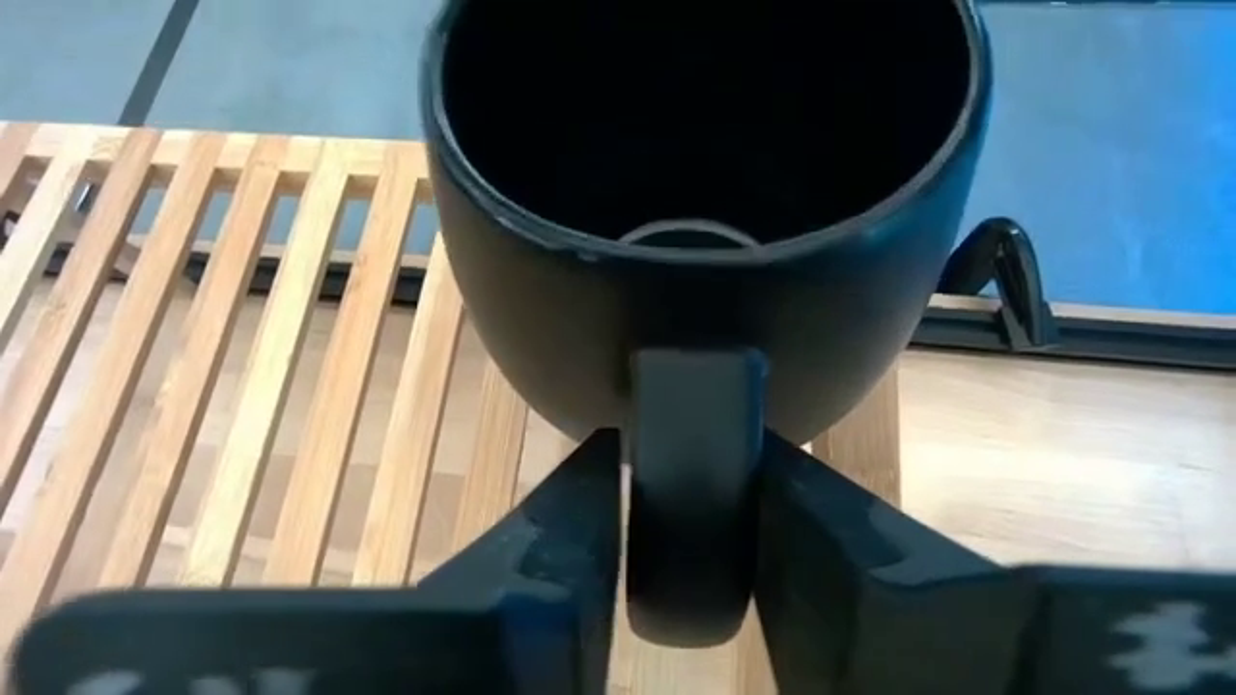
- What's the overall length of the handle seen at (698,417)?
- 43 mm.
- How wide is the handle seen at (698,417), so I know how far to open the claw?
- 17 mm.
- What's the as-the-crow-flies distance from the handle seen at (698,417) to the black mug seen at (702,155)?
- 85 mm.
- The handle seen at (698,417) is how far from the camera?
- 85 mm.
